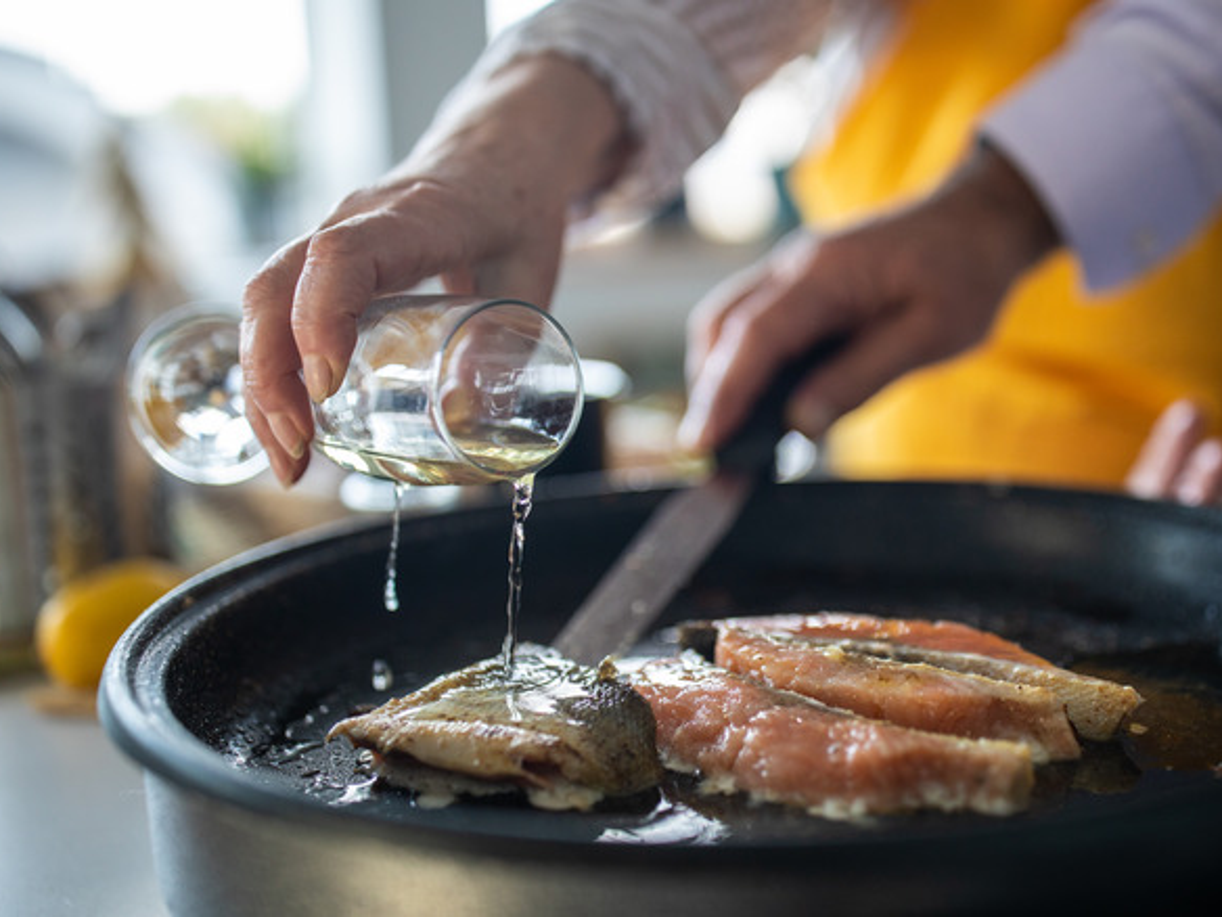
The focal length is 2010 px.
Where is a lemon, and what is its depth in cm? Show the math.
Pixel: (97, 616)
Opposite edges: (42, 666), (164, 562)
Apparent size = √((164 − 42)² + (666 − 562)²) = 160 px
Physical size ≈ 6.3 cm
Distance = focal length × physical size / apparent size = 2010 × 6.3 / 160 = 79.1 cm
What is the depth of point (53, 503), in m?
0.88
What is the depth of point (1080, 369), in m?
1.03
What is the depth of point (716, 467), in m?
0.79
